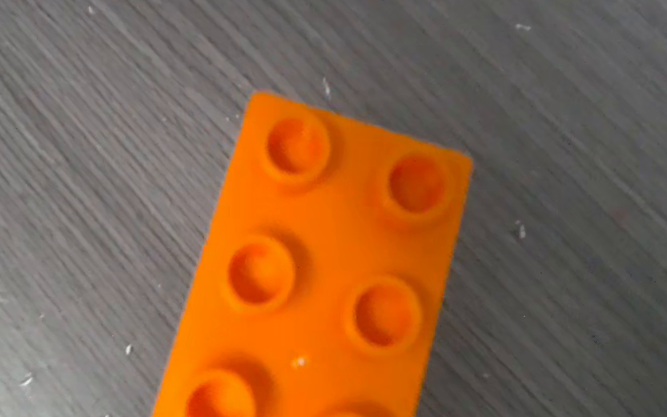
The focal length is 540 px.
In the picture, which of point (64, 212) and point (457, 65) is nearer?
point (64, 212)

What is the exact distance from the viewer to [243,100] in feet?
0.462

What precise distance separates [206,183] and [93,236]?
3.1 cm

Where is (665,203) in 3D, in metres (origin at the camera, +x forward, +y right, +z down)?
(0.146, 0.081, -0.001)

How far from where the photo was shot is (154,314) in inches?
4.96

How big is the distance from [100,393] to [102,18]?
92 mm

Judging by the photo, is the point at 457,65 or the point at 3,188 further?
the point at 457,65

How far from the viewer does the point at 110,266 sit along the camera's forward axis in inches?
5.01

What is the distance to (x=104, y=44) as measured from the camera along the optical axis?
140 mm

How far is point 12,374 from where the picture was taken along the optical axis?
0.389 ft

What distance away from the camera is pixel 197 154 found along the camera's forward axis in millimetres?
136

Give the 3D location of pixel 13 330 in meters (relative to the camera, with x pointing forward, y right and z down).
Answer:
(0.121, -0.079, 0.028)

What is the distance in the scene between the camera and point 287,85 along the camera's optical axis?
143mm

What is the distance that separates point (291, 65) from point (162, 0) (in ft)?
0.129

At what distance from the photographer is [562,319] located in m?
0.137

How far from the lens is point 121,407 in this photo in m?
0.120

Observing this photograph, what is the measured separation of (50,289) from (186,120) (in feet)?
0.173

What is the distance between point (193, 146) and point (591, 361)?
4.27 inches

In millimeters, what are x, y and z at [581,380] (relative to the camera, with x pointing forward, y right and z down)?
(134, 57, 38)

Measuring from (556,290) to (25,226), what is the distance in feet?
0.434
